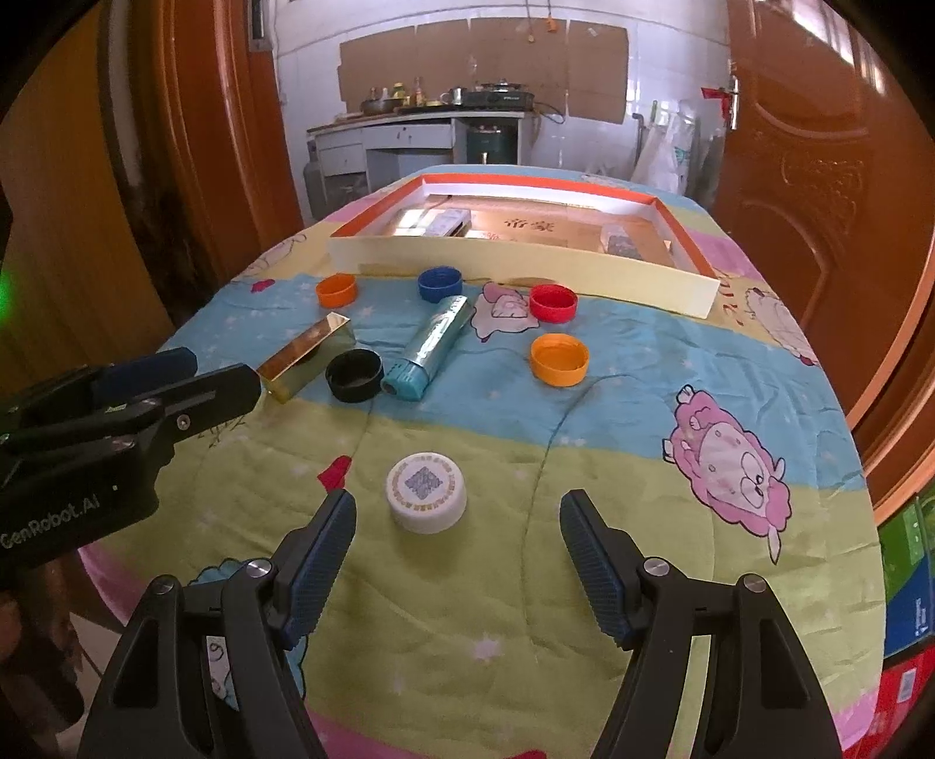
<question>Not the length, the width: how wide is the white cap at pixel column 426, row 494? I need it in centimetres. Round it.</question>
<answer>Best guess: 3 centimetres.</answer>
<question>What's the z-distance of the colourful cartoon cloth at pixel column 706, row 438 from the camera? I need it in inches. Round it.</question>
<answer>About 6 inches from the camera.</answer>
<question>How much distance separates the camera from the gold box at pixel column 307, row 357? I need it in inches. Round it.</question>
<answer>Close to 7 inches.</answer>
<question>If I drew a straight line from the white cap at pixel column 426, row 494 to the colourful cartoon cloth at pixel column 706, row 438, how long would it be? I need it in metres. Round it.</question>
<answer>Looks like 0.14 metres.</answer>
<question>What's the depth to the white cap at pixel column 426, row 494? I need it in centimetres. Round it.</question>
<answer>Estimated at 13 centimetres.</answer>
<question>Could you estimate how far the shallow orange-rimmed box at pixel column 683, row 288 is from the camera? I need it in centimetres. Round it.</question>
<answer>21 centimetres, roughly.</answer>
